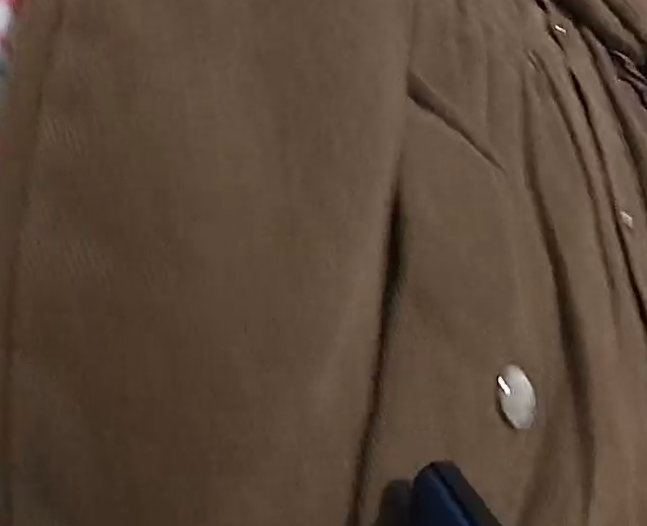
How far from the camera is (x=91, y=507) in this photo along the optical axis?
8.6 cm

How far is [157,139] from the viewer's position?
10.2cm

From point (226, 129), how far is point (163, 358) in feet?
0.144

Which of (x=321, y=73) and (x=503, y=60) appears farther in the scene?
(x=503, y=60)

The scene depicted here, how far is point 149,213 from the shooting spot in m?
0.099

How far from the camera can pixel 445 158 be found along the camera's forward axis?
162mm

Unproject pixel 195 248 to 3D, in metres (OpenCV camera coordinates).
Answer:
(-0.021, -0.003, 0.101)

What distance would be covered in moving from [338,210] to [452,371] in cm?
4.8

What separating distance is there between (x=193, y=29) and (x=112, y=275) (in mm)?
52

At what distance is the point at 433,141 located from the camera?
161mm

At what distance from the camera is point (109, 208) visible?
96 millimetres

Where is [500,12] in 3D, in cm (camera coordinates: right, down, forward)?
(8.0, -10.6, 23.9)

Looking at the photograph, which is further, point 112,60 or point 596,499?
point 596,499

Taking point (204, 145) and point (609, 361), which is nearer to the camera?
point (204, 145)

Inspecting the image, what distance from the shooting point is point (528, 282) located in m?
0.176

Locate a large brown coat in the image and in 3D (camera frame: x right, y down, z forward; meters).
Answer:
(258,240), at (-0.012, -0.004, 0.109)

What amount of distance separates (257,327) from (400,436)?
0.143 feet

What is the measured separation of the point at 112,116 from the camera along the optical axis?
0.099 metres
